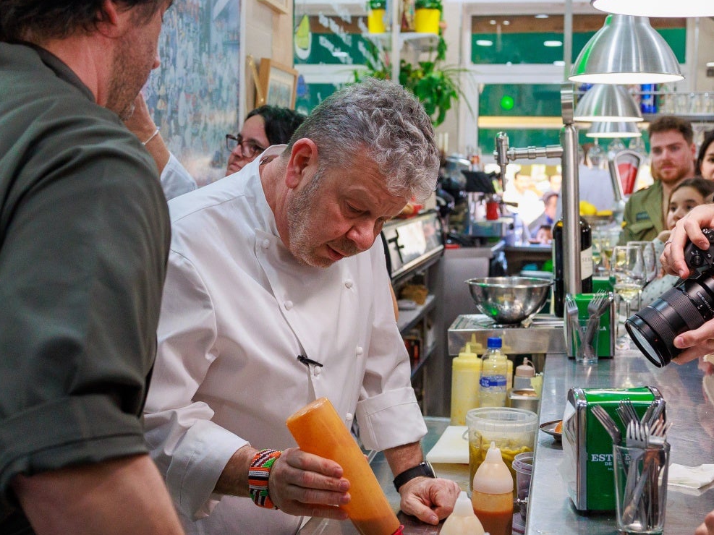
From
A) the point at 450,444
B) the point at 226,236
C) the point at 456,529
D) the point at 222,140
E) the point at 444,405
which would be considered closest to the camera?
the point at 456,529

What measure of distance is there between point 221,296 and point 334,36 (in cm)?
528

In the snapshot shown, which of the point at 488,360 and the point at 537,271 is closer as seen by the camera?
the point at 488,360

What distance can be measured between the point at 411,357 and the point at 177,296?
150 inches

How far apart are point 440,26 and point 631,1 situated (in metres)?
6.59

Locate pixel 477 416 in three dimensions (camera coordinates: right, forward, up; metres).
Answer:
(0.25, 2.13, -0.31)

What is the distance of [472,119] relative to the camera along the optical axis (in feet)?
35.6

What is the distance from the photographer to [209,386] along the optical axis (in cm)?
206

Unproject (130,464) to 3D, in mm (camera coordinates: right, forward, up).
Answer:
(-223, 1033, -195)

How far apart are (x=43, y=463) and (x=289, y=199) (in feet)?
3.92

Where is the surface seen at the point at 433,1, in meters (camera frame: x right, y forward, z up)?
(0.64, 8.58, 2.20)

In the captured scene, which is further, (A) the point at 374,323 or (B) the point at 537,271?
(B) the point at 537,271

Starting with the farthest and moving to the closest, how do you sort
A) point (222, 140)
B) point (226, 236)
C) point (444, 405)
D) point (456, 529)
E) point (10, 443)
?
point (444, 405)
point (222, 140)
point (226, 236)
point (456, 529)
point (10, 443)

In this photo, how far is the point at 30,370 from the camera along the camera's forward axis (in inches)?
39.7

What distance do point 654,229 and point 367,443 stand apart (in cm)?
504

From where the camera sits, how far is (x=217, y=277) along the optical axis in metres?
2.06

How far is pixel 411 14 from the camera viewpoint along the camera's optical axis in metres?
8.90

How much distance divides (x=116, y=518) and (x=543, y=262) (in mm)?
7430

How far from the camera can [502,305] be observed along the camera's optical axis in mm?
3403

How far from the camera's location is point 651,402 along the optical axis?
1.56 metres

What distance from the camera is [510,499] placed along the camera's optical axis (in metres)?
1.57

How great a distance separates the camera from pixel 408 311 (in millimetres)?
5408

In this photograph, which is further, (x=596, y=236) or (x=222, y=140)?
(x=596, y=236)
